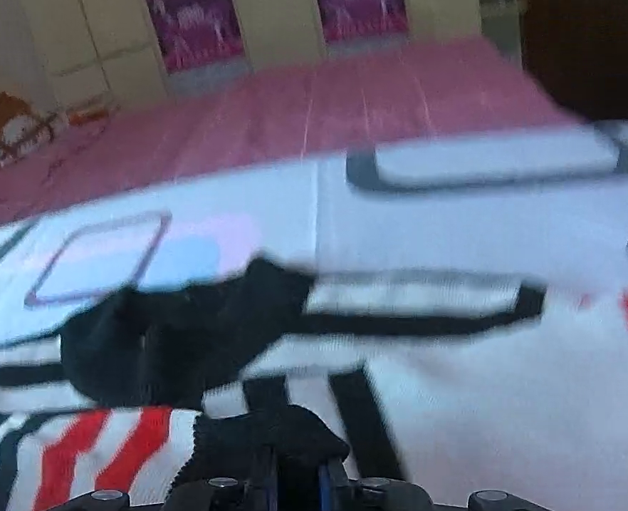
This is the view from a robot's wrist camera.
what is distance of the surface at [242, 139] to the camera
A. 1.19 m B. 0.79 m C. 2.74 m D. 1.81 m
=> A
Tell me if the surface at [410, 422] is nearer to the camera than 0.1 m.
A. No B. Yes
=> A
Answer this for the image: the surface at [599, 110] closer to the camera than the surface at [413, 155]?
A. Yes B. No
=> B
How long would a straight line from the surface at [520, 62] to the surface at [582, 6] be?
A. 0.16 m B. 0.53 m C. 0.23 m D. 0.35 m
=> B
Find the depth of the surface at [582, 6].
A. 2.41 m B. 1.58 m
=> A
